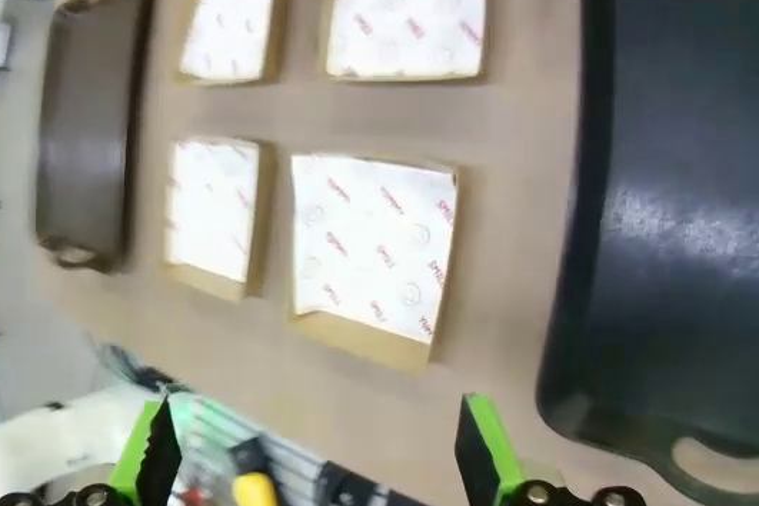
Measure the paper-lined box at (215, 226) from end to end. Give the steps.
Actual span ≈ 15.1 cm
Opposite edges: (208, 292), (226, 137)
Span in pixels = sqrt((226 - 208)^2 + (292 - 137)^2) = 156 px
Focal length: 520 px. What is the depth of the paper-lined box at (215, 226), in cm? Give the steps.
Depth = focal length * actual span / span in pixels = 520 * 15.1 / 156 = 50.3 cm
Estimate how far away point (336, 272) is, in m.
0.421
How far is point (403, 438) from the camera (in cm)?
39.8
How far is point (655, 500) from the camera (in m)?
0.273
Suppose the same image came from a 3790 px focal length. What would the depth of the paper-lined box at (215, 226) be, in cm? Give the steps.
Depth = focal length * actual span / span in pixels = 3790 * 15.1 / 156 = 366.9 cm
